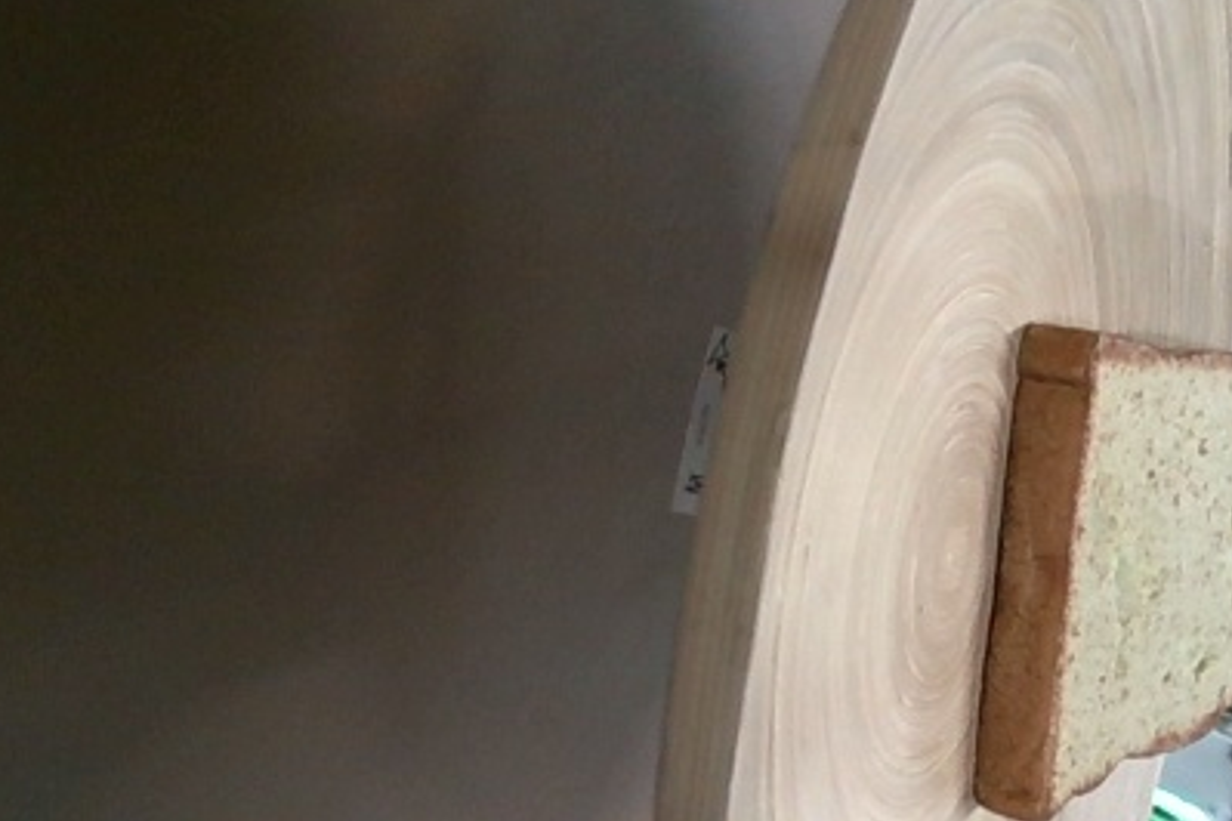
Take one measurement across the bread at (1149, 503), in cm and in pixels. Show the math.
Real size ≈ 9.8 cm
Edge pixels: (1122, 762), (1166, 347)
Size in the image = √((1166 − 1122)² + (762 − 347)²) = 417 px
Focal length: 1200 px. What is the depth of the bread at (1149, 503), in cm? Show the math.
Distance from the camera = focal length × real size ÷ size in the image = 1200 × 9.8 ÷ 417 = 28.2 cm
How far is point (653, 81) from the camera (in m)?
0.29
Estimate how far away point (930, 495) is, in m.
0.23
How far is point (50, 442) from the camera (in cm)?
19.1
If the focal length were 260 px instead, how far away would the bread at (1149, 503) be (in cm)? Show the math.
Distance from the camera = focal length × real size ÷ size in the image = 260 × 9.8 ÷ 417 = 6.1 cm
